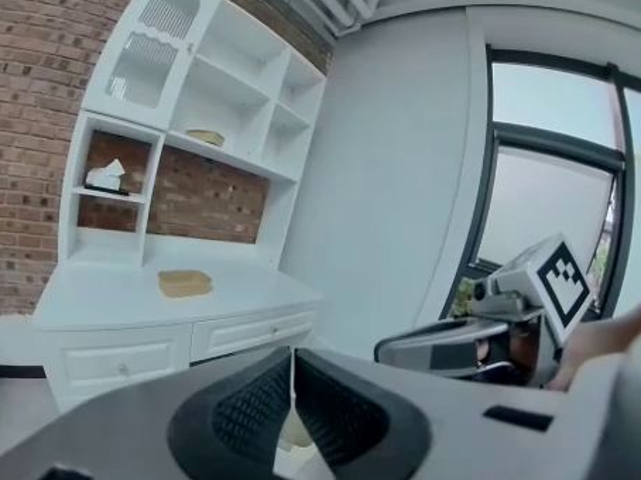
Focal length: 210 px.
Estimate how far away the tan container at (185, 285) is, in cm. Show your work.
Physical size ≈ 16.5 cm
Edge pixels: (158, 284), (211, 284)
Apparent size = 211 − 158 = 53 px
Distance = focal length × physical size ÷ apparent size = 210 × 16.5 ÷ 53 = 65.4 cm
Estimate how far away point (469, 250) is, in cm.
97.8
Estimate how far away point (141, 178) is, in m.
0.879
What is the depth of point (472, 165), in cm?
82.3
